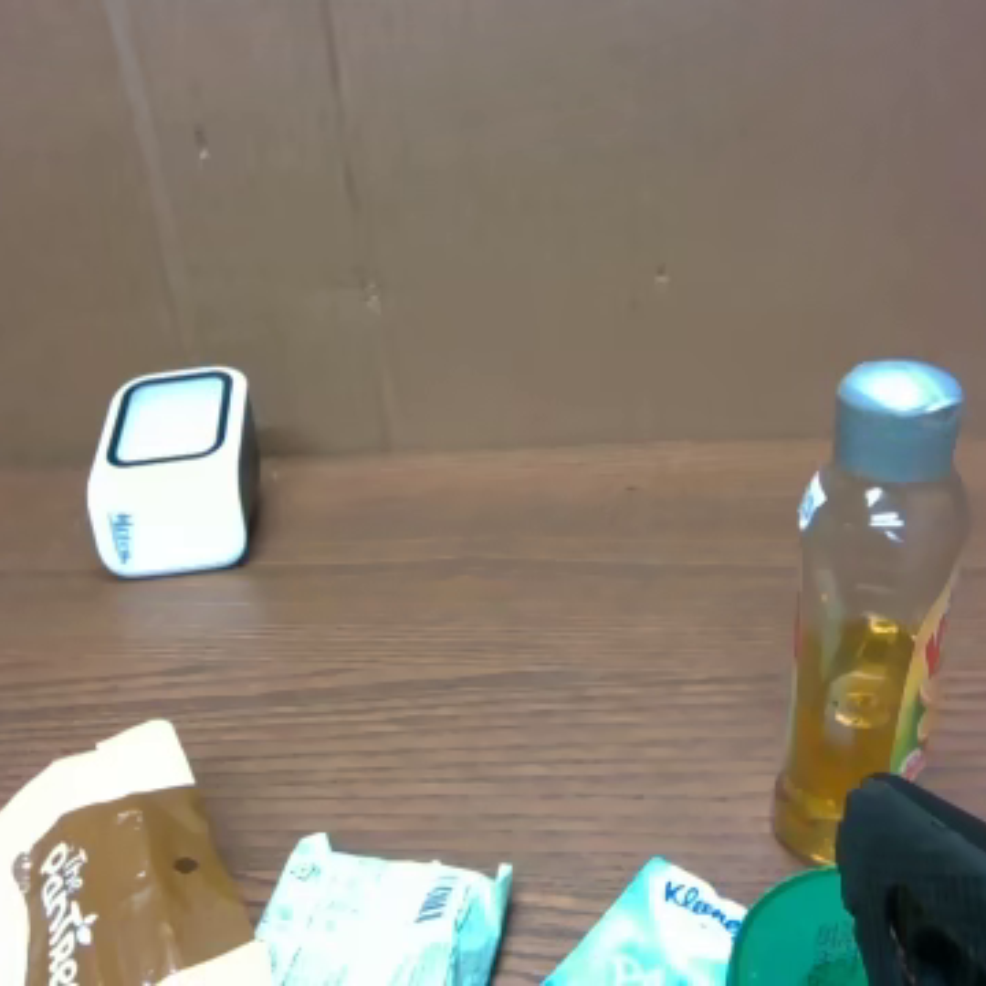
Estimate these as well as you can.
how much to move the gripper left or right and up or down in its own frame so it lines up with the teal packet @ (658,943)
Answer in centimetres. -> 6.7cm to the right, then 14.6cm down
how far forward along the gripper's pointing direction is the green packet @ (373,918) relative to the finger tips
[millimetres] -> around 121mm
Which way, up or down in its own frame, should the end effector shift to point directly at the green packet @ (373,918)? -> down
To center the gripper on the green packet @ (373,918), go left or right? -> left
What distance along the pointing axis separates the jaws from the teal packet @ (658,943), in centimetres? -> around 10.0cm
